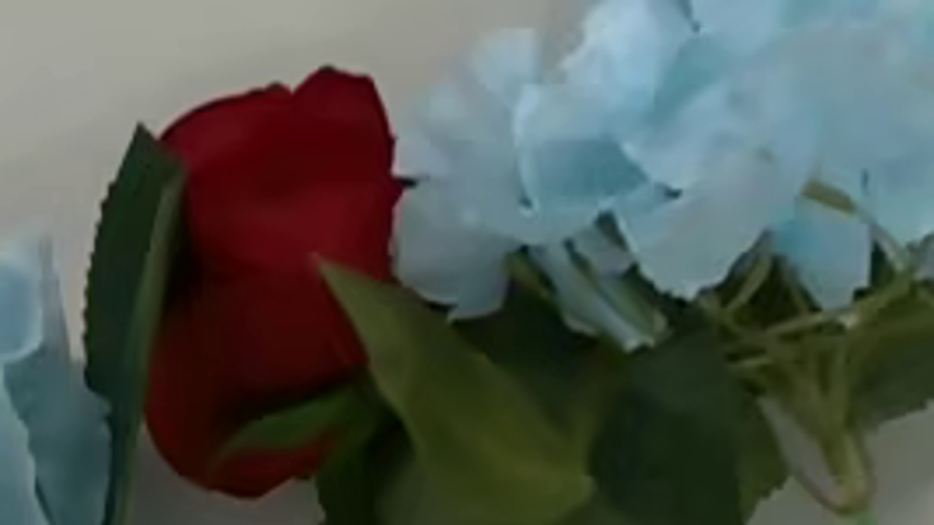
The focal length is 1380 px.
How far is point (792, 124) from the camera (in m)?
0.233
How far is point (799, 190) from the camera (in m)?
0.236
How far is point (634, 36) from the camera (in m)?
0.257
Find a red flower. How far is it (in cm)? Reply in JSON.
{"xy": [250, 309], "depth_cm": 25.9}
